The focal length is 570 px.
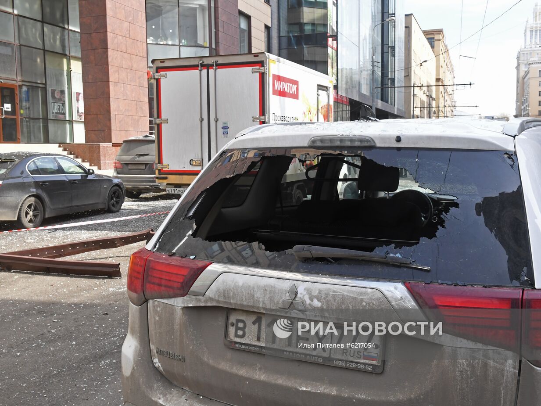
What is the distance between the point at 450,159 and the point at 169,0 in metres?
29.9

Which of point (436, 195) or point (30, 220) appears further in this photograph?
point (30, 220)

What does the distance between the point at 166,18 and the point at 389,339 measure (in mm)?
30055

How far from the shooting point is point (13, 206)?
36.2 feet

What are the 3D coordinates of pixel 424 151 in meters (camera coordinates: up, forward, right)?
(0.21, 2.32, 0.62)

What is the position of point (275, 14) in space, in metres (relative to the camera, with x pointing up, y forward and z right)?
(13.65, 41.54, 0.35)

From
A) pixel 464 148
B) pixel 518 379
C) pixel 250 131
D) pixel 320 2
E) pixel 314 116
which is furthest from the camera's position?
pixel 320 2

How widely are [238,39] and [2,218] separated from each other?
2523 centimetres

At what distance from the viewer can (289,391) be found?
2.15m

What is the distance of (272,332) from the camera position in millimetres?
2199

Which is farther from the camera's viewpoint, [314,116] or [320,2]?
[320,2]

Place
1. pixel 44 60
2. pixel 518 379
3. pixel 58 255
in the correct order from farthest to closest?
pixel 44 60 > pixel 58 255 > pixel 518 379

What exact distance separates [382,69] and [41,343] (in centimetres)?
6745

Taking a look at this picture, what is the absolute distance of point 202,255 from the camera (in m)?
2.45

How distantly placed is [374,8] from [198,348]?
62535 mm

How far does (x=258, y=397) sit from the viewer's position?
223 centimetres

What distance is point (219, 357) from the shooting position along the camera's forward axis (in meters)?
2.33

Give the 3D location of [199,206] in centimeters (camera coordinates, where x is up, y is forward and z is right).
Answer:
(-2, 282, -35)

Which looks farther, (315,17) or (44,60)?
(315,17)

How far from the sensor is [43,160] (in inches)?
480

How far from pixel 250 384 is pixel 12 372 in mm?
2801

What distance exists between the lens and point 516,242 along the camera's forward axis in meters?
1.96

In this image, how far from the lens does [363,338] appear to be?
6.71ft
